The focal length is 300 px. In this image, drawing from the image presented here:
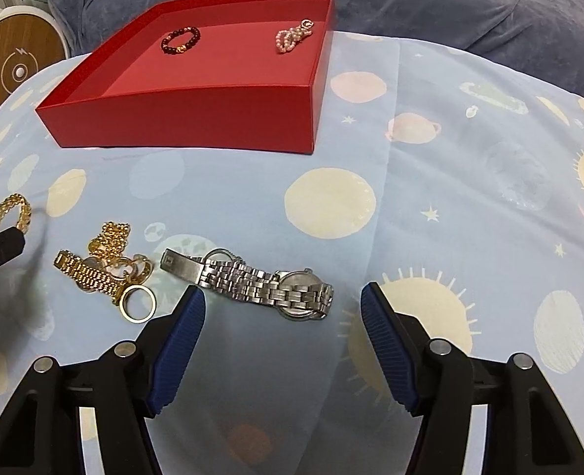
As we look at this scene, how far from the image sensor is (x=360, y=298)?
127 millimetres

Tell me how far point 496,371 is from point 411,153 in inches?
5.71

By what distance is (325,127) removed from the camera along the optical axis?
19.7cm

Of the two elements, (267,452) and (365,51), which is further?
(365,51)

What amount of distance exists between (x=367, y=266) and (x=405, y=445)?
0.089m

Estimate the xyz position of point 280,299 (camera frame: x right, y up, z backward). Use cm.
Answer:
(-0.5, -2.9, -13.7)

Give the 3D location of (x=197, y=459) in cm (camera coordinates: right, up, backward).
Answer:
(-4.0, -10.0, -10.4)

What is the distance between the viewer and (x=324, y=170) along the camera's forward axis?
0.178 m

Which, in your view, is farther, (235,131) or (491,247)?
(235,131)

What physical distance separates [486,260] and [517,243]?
0.090 ft

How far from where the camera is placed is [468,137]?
17.9cm

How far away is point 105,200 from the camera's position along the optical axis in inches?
7.09

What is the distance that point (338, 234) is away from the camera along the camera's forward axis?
156mm

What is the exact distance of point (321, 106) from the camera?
0.654 feet

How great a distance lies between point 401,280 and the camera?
141 millimetres

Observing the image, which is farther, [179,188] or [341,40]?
[341,40]

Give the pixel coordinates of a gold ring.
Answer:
(138,305)

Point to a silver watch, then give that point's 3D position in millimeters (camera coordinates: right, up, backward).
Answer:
[256,285], at (-17, -23, -141)

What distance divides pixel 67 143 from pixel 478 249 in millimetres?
324
